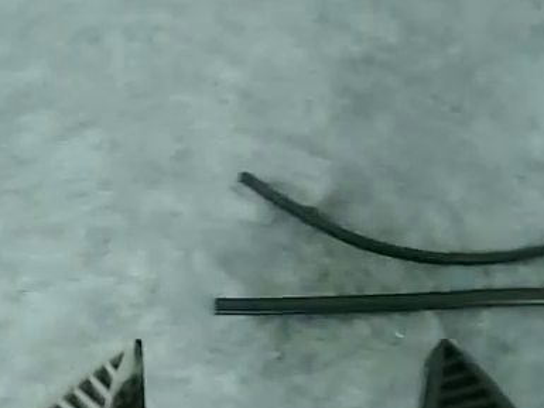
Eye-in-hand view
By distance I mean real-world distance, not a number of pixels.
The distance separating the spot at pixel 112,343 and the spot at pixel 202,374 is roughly 0.032 m.
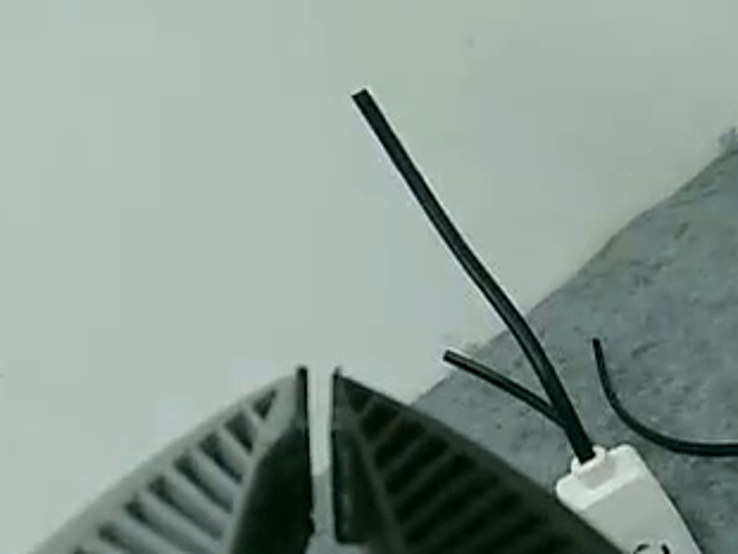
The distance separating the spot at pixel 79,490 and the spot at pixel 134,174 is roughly 0.142 m.
